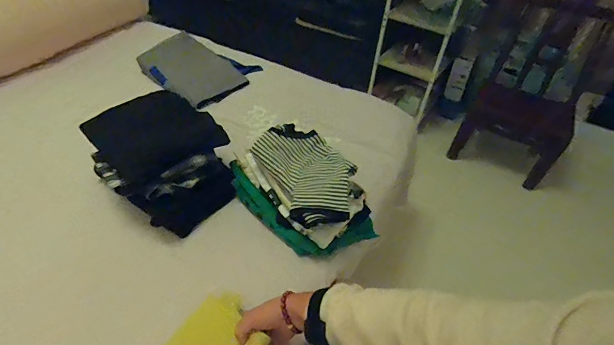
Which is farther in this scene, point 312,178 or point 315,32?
point 315,32

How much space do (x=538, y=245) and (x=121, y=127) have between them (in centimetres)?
167.2

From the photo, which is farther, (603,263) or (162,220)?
(603,263)

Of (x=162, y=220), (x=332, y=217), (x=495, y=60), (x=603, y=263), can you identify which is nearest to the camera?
(x=332, y=217)

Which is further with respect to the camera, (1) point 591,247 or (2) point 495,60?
(2) point 495,60

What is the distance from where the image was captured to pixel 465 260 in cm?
158.3

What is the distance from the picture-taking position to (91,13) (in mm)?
1309

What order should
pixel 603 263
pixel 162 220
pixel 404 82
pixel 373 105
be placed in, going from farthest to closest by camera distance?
pixel 404 82 → pixel 603 263 → pixel 373 105 → pixel 162 220

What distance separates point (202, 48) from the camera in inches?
46.90

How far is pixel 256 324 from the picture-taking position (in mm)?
521

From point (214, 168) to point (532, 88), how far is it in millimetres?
1799

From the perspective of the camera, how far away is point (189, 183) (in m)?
0.717

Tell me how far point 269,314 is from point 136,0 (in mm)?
1356

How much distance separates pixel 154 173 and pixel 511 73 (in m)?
1.966

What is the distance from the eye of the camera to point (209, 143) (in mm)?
766

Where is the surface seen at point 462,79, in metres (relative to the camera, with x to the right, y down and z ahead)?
(0.906, -0.544, 2.048)

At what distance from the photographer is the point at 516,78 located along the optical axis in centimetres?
193.5

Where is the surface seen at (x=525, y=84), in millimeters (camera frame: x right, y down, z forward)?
(1165, -467, 1874)

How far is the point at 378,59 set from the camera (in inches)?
71.50

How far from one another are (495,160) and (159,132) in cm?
155.7

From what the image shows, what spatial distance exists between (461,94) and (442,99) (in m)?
0.141

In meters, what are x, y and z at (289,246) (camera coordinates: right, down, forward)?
(-0.037, 0.154, 0.733)

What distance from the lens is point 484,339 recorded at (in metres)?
0.286
